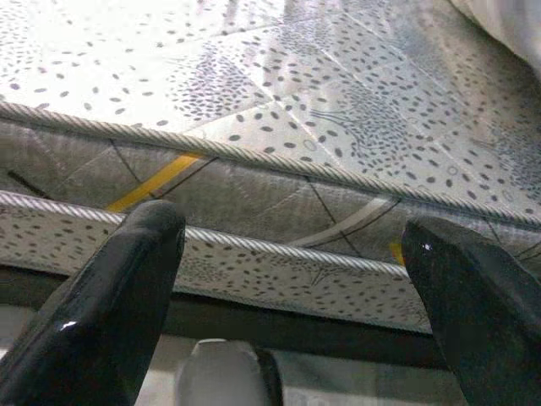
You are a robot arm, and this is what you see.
Check: pixel x=331, y=267 nearer than 0.2 m to camera?
No.
What is the Euclidean distance between pixel x=331, y=267 and pixel x=300, y=201, in m?
My estimate is 0.08 m.
Now find how far pixel x=439, y=182 is from pixel x=467, y=197. (in m)
Straight line: 0.02 m.
Please compute the straight-line distance between pixel x=306, y=365 and pixel x=395, y=203. (in m)
I get 0.39 m.
does pixel x=467, y=197 exceed 0.5 m in distance from the camera
No.
